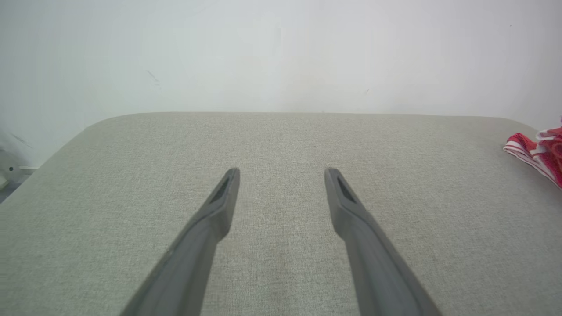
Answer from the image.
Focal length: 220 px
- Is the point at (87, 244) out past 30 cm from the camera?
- no
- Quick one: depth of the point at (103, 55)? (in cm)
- about 48.8 cm
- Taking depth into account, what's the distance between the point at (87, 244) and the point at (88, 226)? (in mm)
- about 22 mm
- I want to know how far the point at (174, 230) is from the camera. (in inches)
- about 8.1 in
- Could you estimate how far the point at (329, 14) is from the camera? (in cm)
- about 48.3 cm
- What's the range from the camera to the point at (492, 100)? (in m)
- about 0.658 m
